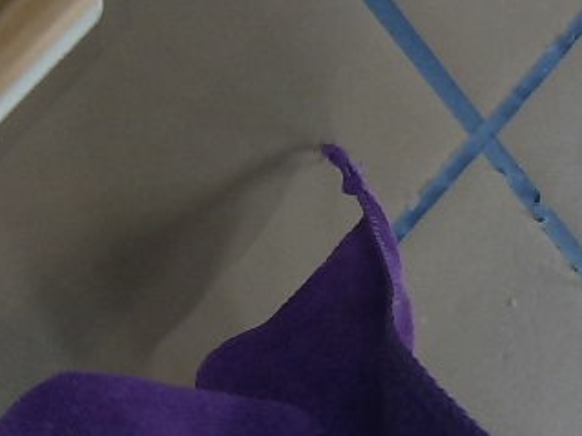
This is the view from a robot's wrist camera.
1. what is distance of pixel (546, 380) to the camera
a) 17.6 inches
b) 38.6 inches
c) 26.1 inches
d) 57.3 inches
a) 17.6 inches
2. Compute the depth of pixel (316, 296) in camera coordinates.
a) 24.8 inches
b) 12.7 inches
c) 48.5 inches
b) 12.7 inches
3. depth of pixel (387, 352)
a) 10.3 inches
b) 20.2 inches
a) 10.3 inches
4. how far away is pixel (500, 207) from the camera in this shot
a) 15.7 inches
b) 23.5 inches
a) 15.7 inches
